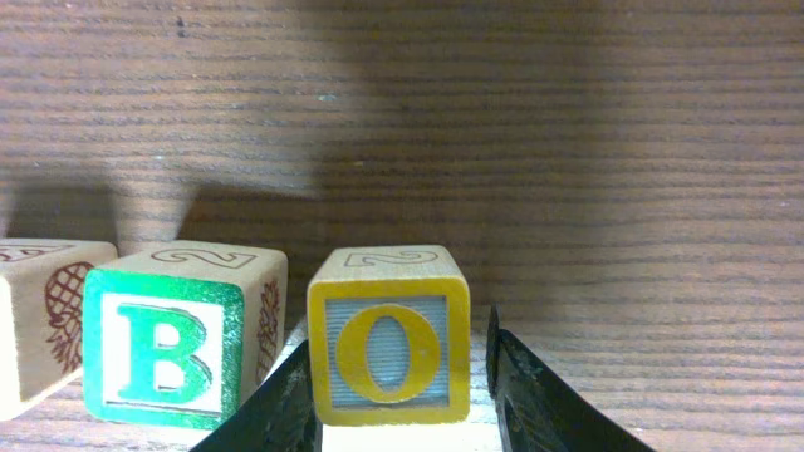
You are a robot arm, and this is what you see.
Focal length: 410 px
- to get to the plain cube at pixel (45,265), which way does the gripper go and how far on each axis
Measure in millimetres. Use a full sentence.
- Seen from the gripper's frame, the fingertips reach the plain cube at pixel (45,265) by moving 73mm left, 28mm up and 0mm forward.
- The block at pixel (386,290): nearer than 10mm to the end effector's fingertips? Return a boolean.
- False
